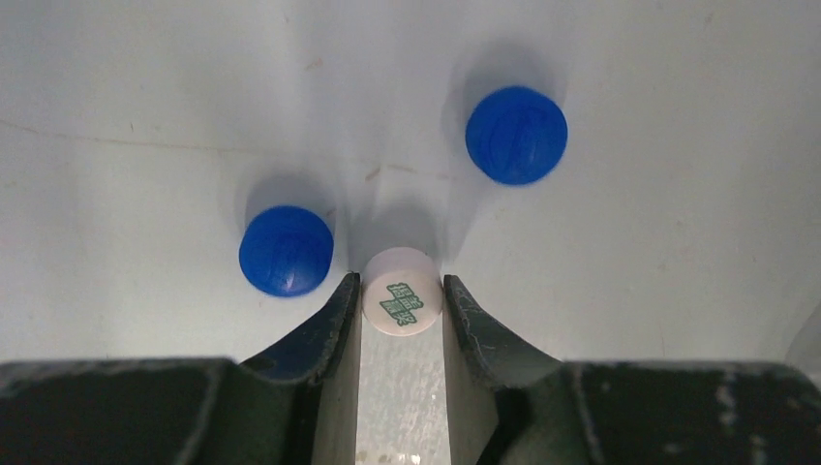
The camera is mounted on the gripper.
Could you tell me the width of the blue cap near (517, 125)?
1.2 in.
